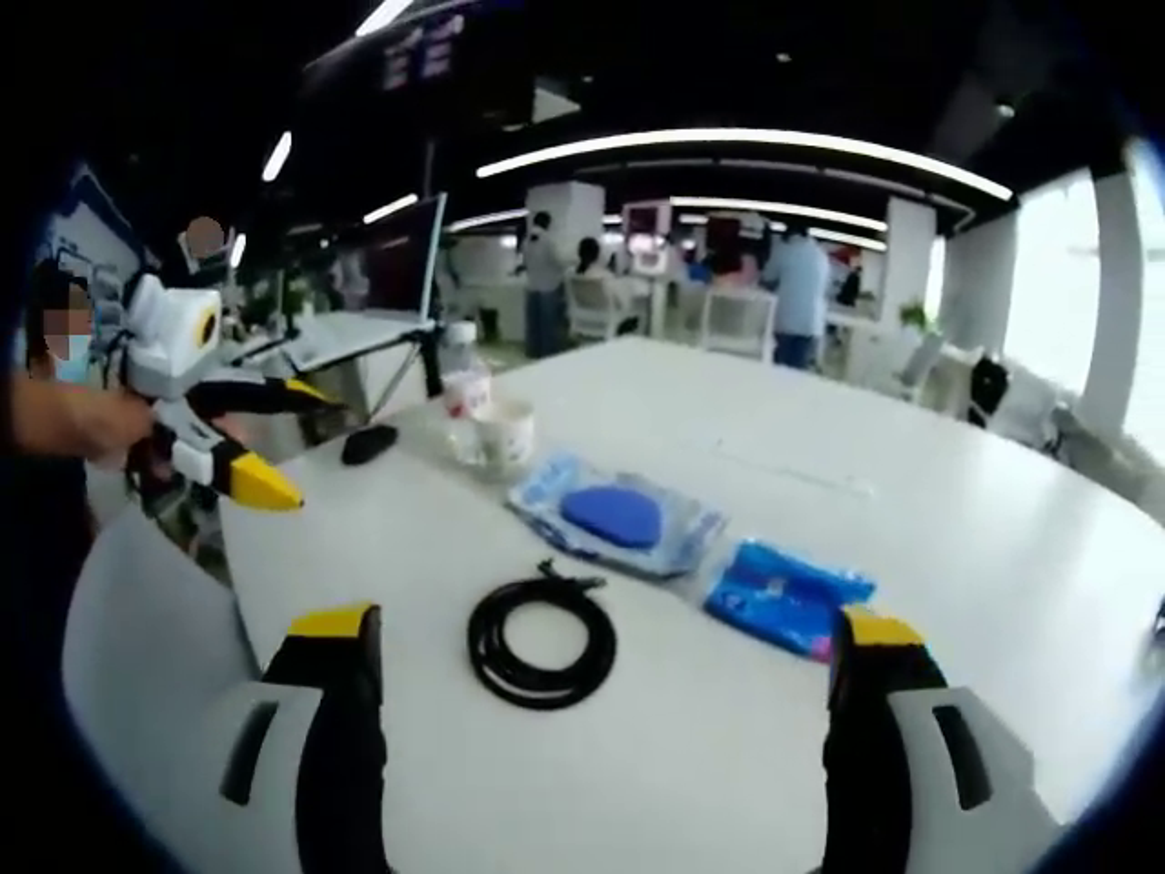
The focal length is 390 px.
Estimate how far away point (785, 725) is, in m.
0.184
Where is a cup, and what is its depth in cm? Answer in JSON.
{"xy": [503, 423], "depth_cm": 40.8}
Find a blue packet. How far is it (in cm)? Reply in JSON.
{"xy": [774, 596], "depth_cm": 27.8}
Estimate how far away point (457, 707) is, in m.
0.200
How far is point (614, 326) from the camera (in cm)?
301.6
